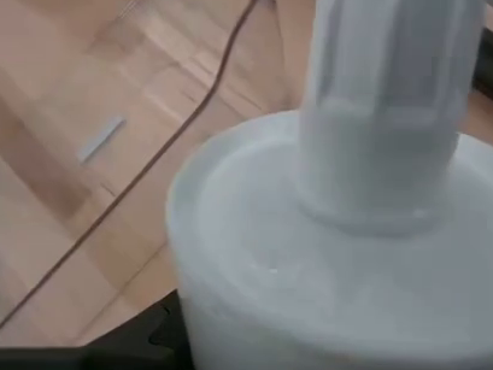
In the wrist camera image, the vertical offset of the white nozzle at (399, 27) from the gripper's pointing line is 5.9 centimetres up.
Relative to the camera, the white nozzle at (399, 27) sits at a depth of 4.8 centimetres.
